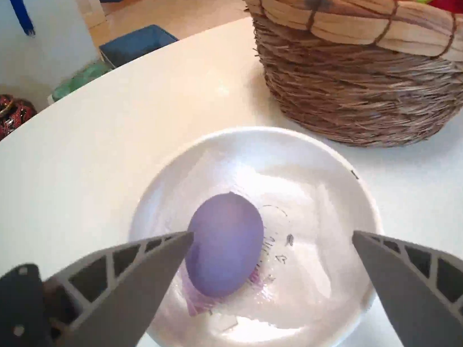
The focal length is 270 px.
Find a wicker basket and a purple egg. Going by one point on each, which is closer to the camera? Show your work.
Wicker basket: at (366, 69), depth ≈ 17.1 cm
Purple egg: at (226, 224), depth ≈ 13.5 cm
Depths: 13.5 < 17.1
Answer: purple egg
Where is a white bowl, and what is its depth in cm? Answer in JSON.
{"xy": [311, 292], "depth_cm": 15.5}
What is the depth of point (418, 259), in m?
0.086
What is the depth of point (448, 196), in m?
0.212
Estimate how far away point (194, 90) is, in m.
0.294
